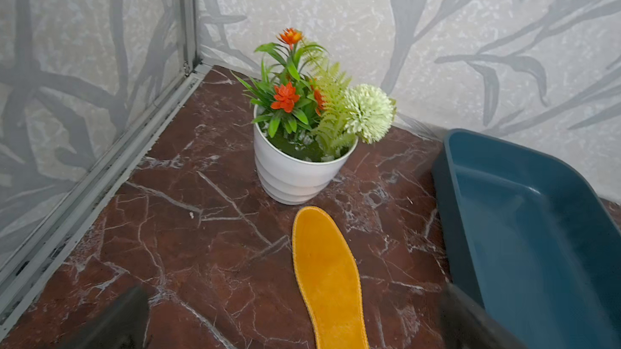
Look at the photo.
I need the distance from the fingertips to the flower pot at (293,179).
23.1 cm.

